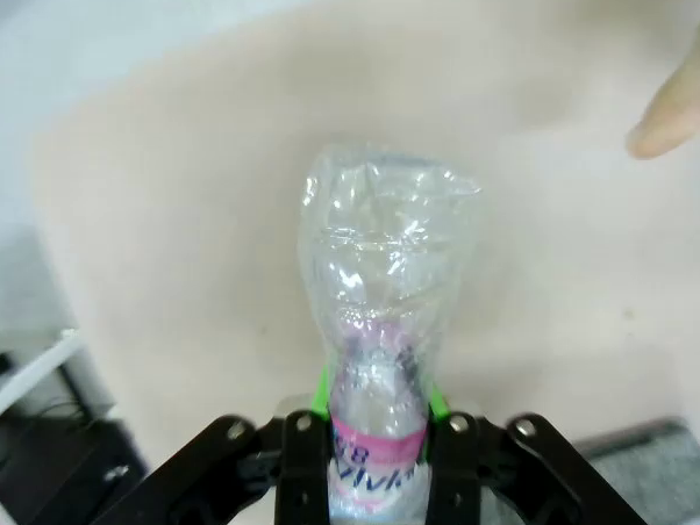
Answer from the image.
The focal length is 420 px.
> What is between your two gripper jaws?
A crumpled plastic bottle
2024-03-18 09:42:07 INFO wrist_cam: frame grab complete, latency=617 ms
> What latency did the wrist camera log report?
617 ms
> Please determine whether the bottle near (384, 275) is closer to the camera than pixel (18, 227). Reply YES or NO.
YES
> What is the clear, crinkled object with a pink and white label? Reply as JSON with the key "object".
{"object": "plastic bottle"}
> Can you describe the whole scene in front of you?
My black gripper with green tips is holding a crushed clear plastic bottle over a pale, plain surface. A fingertip pokes in at the upper right, and there is some dark equipment at the lower left. The picture is slightly blurry.
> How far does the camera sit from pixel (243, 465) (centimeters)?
approx. 10.5 centimetres
